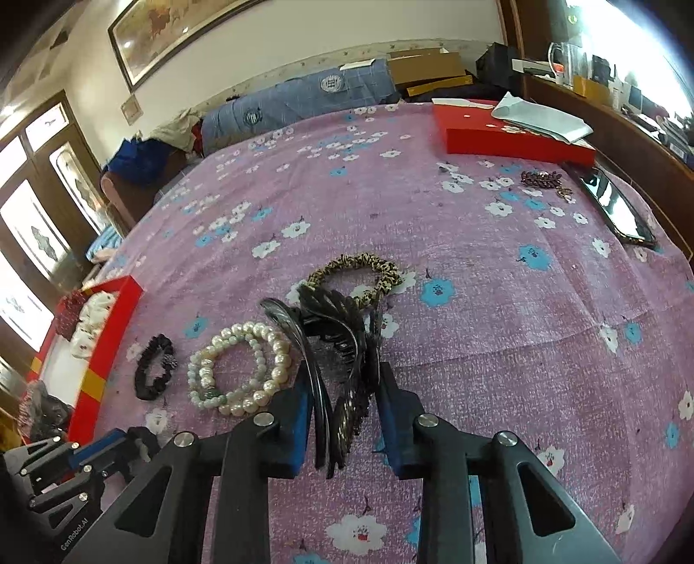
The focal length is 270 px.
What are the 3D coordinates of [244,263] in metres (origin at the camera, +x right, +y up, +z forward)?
(-0.091, 0.033, 0.235)

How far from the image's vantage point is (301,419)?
0.082 m

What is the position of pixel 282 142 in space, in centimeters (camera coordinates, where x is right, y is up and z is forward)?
(-12.4, 32.4, 47.1)

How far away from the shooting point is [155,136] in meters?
1.262

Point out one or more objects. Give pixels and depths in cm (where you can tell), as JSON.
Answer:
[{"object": "red box", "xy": [512, 135], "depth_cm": 23.7}, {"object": "leopard scrunchie", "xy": [356, 273], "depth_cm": 19.2}, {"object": "phone", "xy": [616, 208]}]

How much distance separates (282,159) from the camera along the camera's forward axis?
0.396 m

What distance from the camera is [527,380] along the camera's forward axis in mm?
115

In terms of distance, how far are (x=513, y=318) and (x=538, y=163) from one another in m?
0.260

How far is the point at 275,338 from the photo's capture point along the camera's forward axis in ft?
0.540

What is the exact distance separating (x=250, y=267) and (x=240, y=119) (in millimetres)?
1783

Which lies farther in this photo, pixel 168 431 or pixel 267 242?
pixel 267 242

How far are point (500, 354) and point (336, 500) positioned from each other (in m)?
0.117

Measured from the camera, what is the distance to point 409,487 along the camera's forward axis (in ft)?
0.328

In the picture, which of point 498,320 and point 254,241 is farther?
point 254,241

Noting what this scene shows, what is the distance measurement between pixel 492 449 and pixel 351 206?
9.22 inches

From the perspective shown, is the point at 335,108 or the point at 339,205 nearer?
the point at 339,205

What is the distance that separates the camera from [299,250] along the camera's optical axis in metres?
0.226

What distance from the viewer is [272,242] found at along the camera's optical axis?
0.243 metres
